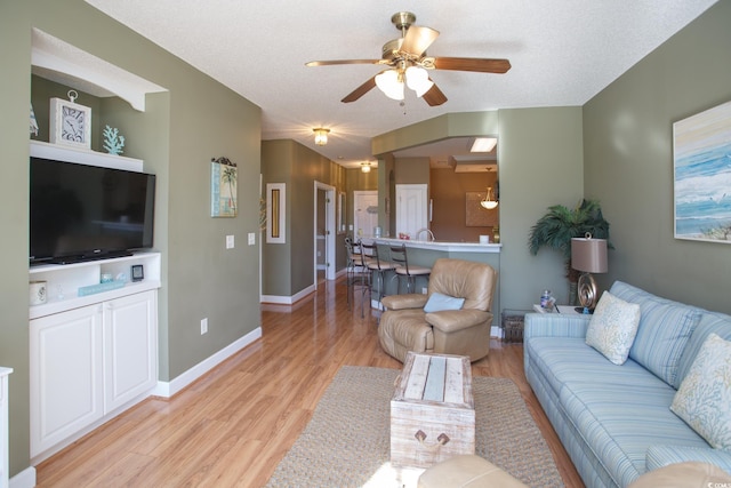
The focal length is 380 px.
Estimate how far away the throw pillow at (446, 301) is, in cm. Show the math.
Opposite edges: (425, 304), (465, 300)
Physical size ≈ 38.6 cm
Apparent size = sqrt((465 - 425)^2 + (304 - 300)^2) = 40 px
Distance from the camera = focal length * physical size / apparent size = 380 * 38.6 / 40 = 366.7 cm
